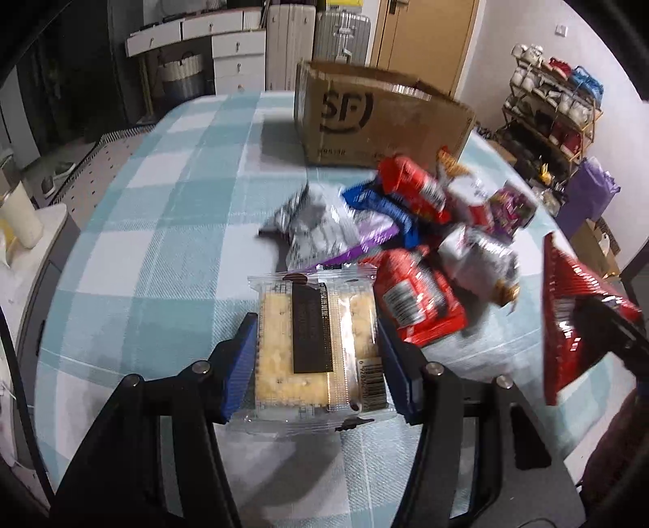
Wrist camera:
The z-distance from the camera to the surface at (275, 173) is 0.27m.
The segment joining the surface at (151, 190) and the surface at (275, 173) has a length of 0.15m.
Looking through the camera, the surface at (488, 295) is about 0.16m away.
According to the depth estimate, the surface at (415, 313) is 0.15m from the camera.
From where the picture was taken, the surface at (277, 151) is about 0.30m away.
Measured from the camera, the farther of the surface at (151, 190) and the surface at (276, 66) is the surface at (276, 66).
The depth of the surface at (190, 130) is 0.33m.
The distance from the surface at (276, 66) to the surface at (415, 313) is 1.72m.
